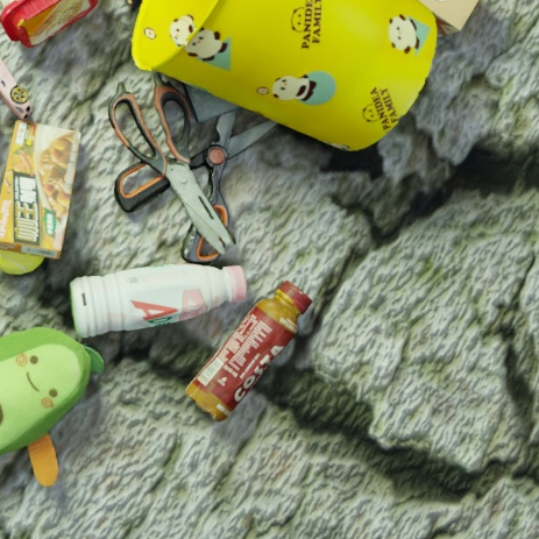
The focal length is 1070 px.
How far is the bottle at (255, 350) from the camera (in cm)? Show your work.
Edge pixels: (301, 289), (201, 409)
Actual size across the line of sight: about 17.8 cm
Size in pixels = sqrt((301 - 201)^2 + (409 - 289)^2) = 156 px
Depth = focal length * actual size / size in pixels = 1070 * 17.8 / 156 = 122.1 cm
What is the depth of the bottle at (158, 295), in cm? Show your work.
Edge pixels: (71, 309), (246, 282)
Actual size across the line of sight: about 19.9 cm
Size in pixels = sqrt((246 - 71)^2 + (309 - 282)^2) = 177 px
Depth = focal length * actual size / size in pixels = 1070 * 19.9 / 177 = 120.3 cm
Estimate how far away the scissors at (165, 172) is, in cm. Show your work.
Edge pixels: (123, 89), (219, 255)
Actual size across the line of sight: about 21.8 cm
Size in pixels = sqrt((219 - 123)^2 + (255 - 89)^2) = 192 px
Depth = focal length * actual size / size in pixels = 1070 * 21.8 / 192 = 121.5 cm
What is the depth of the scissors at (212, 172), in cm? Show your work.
Edge pixels: (122, 125), (277, 125)
Actual size across the line of sight: about 17.9 cm
Size in pixels = 277 - 122 = 155 px
Depth = focal length * actual size / size in pixels = 1070 * 17.9 / 155 = 123.6 cm
